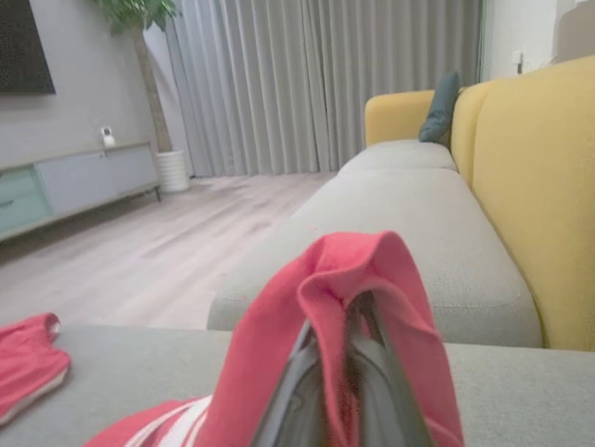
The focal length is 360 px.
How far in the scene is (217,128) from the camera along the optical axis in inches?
162.98

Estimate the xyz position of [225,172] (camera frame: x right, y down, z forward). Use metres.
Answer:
(-0.794, -0.567, 4.259)

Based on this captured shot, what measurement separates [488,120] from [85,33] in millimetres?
3176

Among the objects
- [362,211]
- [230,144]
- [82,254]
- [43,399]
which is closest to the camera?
[43,399]

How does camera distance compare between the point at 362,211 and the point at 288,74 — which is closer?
the point at 362,211

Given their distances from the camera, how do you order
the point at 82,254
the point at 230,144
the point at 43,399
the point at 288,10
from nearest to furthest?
the point at 43,399 < the point at 82,254 < the point at 288,10 < the point at 230,144

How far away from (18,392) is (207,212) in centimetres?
243.0

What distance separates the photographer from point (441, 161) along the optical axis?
1663 millimetres

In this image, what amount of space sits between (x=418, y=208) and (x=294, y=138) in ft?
10.334

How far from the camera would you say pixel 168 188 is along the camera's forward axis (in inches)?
139.47

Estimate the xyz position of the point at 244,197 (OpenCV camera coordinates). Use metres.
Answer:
(-0.425, -0.205, 3.062)

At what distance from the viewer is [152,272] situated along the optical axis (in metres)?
1.710

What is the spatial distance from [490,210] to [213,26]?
369.8 centimetres

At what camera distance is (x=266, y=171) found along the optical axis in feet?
13.493

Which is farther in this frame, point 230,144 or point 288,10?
point 230,144

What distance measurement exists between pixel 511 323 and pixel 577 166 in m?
0.236

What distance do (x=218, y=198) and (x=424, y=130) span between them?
176.8 cm

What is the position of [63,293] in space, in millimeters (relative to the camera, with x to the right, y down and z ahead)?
(-994, 301, 1617)

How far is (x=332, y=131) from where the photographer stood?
12.402 ft

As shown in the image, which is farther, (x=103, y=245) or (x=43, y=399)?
(x=103, y=245)

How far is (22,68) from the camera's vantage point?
2528 millimetres

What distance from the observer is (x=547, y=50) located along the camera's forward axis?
1470 millimetres

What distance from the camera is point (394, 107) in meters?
2.640
